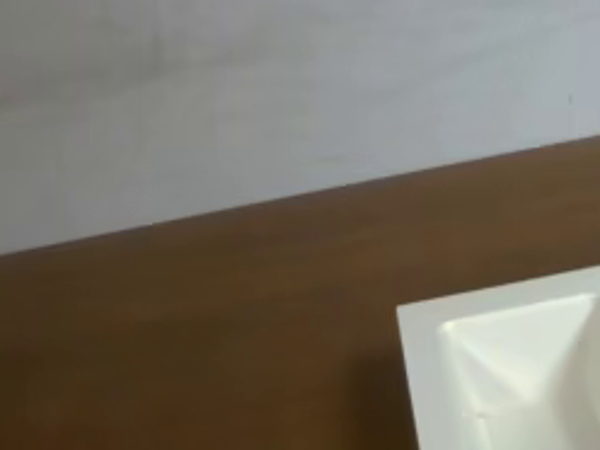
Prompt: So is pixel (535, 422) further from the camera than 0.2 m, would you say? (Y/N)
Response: Y

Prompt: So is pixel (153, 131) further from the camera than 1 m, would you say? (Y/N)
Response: N

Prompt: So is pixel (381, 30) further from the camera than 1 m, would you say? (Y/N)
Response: N

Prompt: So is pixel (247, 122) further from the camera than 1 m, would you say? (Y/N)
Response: N

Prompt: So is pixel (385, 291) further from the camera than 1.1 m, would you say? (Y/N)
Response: N

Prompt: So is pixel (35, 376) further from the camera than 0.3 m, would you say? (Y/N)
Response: Y

